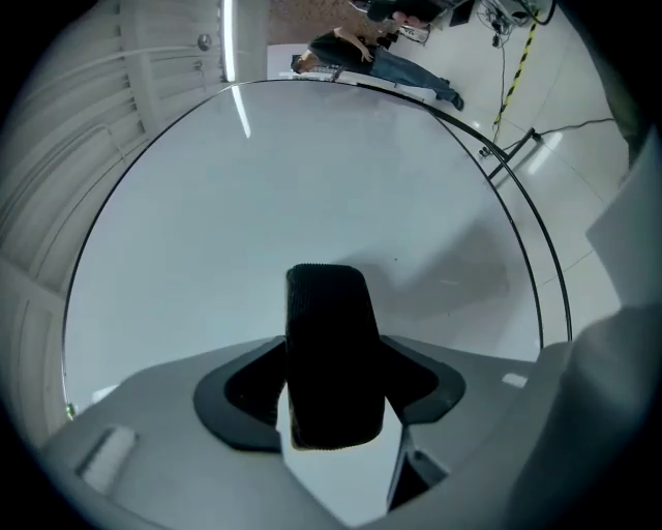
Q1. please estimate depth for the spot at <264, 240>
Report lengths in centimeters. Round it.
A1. 15 centimeters

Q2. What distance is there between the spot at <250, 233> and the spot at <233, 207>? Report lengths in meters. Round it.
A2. 0.05 meters

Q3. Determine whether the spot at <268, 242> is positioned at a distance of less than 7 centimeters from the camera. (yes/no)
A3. No

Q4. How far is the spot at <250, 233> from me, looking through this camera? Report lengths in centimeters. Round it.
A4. 15 centimeters

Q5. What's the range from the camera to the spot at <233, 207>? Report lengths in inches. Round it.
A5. 6 inches

